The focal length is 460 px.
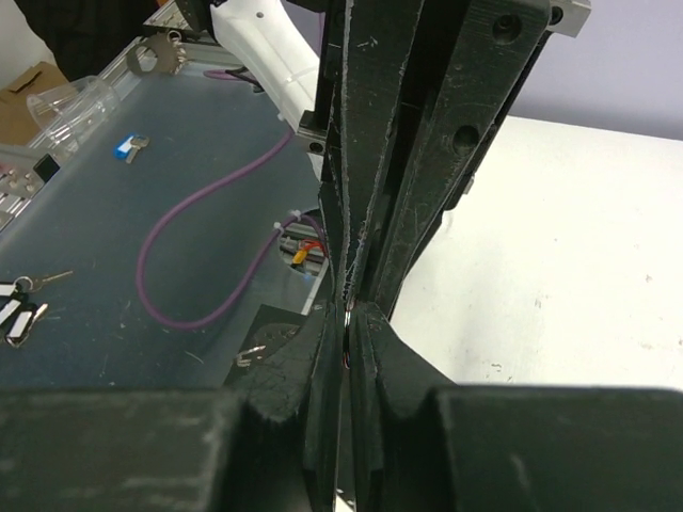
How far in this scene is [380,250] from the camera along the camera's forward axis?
5.92 inches

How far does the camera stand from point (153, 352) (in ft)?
1.553

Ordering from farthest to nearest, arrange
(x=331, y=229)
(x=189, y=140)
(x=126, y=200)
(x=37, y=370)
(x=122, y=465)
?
1. (x=189, y=140)
2. (x=126, y=200)
3. (x=37, y=370)
4. (x=331, y=229)
5. (x=122, y=465)

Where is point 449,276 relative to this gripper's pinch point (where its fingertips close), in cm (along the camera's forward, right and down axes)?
(34.2, 11.4, 0.4)

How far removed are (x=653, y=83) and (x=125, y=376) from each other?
26.85 inches

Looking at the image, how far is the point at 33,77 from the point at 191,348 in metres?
2.273

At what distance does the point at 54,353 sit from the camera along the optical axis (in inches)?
19.13

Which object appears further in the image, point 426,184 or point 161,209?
point 161,209

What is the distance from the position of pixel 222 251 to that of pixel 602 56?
0.506 m

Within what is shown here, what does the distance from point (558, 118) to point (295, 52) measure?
0.399 meters

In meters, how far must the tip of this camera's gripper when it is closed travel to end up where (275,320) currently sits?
0.339

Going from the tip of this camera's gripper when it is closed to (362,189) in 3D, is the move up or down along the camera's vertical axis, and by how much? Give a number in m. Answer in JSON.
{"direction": "up", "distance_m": 0.039}

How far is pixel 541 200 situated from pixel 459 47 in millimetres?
457

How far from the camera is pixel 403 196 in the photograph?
0.147 m

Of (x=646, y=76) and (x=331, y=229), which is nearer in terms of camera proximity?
(x=331, y=229)

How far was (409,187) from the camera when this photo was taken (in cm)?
14.6

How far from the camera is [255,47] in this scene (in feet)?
1.389

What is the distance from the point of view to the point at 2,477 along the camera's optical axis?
31 millimetres

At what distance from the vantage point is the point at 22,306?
20.54 inches

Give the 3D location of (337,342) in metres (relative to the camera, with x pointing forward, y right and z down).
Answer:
(0.128, -0.001, 0.024)

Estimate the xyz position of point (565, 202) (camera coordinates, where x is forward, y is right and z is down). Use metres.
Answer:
(0.532, 0.262, -0.063)

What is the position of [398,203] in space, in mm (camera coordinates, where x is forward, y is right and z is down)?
(148, 18, -17)

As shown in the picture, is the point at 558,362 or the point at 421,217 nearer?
the point at 421,217

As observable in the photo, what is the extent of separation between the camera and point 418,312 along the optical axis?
1.544ft

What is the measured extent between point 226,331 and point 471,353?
245 mm

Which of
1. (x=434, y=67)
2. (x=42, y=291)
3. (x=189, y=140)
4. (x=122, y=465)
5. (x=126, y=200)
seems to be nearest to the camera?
(x=122, y=465)

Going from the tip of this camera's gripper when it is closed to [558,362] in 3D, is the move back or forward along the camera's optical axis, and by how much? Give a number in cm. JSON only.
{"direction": "forward", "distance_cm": 27.5}
